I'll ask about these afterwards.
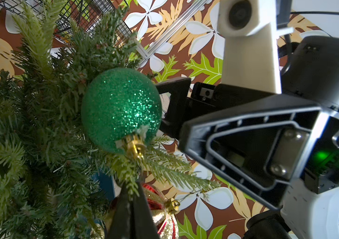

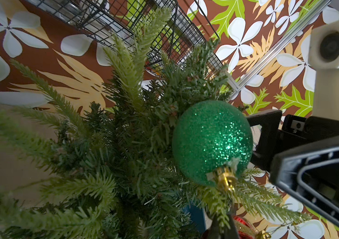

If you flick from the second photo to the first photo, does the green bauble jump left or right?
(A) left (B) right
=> A
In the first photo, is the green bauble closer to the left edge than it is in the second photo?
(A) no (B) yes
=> B
